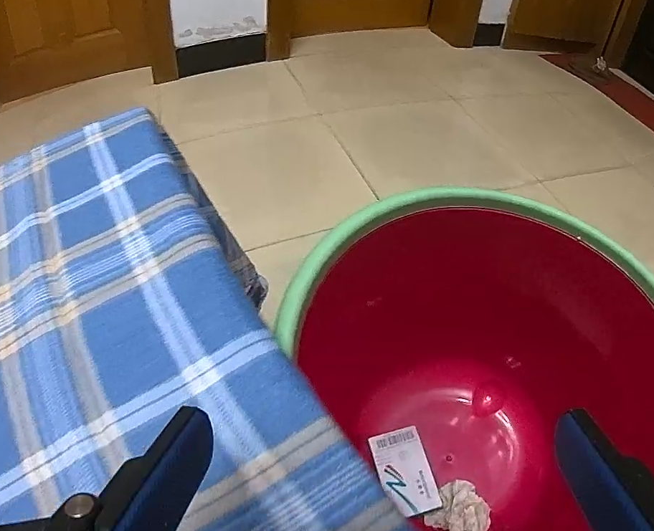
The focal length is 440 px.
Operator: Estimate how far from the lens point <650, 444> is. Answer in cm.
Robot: roughly 19.2 cm
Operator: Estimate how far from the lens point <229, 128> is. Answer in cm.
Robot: roughly 128.2 cm
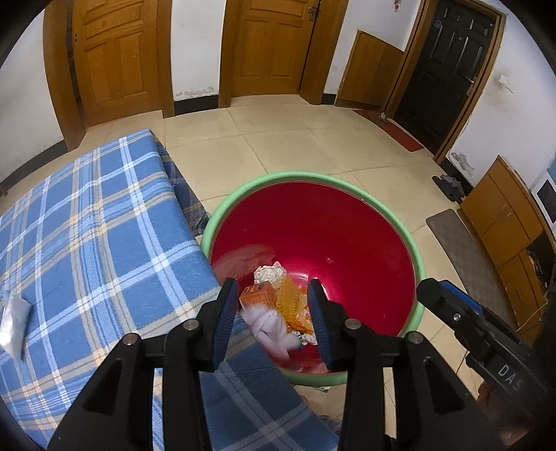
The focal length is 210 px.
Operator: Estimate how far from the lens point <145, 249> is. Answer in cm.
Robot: roughly 15.6 cm
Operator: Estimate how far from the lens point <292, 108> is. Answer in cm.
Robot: roughly 162.8 cm
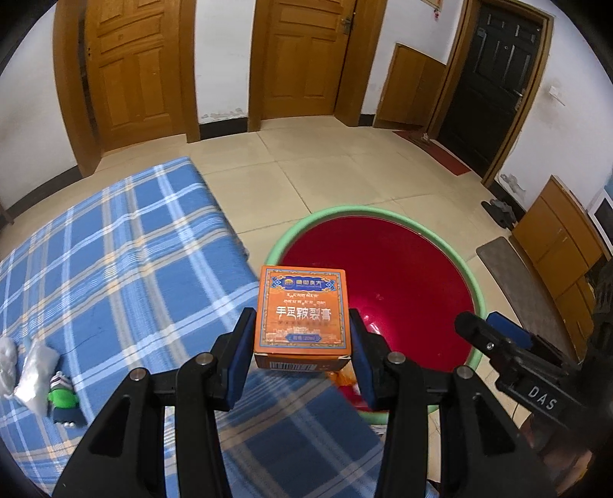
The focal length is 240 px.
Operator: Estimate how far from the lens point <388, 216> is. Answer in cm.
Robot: roughly 27.9 cm
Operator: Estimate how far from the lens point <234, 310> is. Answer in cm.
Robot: roughly 16.3 cm
